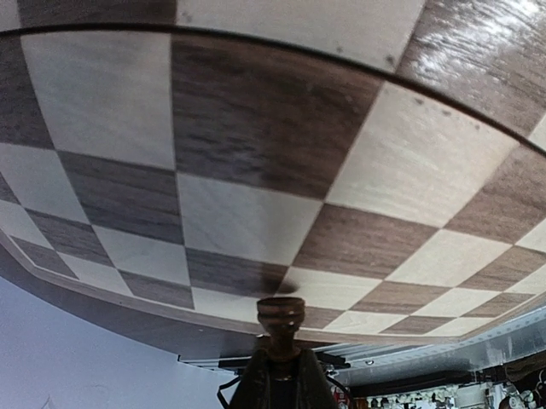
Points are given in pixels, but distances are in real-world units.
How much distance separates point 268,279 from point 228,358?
332 millimetres

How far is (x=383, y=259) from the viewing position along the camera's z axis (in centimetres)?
7.5

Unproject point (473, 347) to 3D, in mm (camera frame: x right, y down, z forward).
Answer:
(233, 162, 268)

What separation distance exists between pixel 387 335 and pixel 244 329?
0.250ft

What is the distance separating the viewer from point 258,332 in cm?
14.3

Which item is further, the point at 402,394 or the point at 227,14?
the point at 402,394

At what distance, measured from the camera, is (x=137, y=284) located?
4.22 inches

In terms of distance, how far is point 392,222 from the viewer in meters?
0.062

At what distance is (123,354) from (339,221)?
480 mm

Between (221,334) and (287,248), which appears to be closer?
(287,248)

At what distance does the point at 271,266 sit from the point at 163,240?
3.2cm

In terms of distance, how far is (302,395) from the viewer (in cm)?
6.7

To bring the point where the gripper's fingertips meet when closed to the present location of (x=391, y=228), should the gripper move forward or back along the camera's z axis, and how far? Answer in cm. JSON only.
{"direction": "back", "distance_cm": 3.0}

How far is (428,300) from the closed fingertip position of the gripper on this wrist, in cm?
5.9

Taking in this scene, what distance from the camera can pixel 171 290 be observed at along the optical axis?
0.107m

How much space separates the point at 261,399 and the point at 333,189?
0.055 metres

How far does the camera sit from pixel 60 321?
0.314 metres

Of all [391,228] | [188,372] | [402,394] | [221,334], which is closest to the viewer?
[391,228]

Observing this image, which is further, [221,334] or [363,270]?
[221,334]

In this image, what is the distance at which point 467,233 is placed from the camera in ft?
0.207

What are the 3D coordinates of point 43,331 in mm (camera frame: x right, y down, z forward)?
(-346, 172, 295)

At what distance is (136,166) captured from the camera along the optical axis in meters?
0.054

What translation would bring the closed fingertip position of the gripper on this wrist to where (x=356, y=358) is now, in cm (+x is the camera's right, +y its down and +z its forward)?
(8.6, 11.5, 20.2)

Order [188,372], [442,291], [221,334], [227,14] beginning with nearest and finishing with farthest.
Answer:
[227,14]
[442,291]
[221,334]
[188,372]

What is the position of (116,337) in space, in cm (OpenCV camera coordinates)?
(-26.3, 20.0, 37.9)

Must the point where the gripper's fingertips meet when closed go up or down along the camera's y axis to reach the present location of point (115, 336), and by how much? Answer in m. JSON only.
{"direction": "down", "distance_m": 0.143}

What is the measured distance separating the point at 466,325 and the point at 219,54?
0.165 m
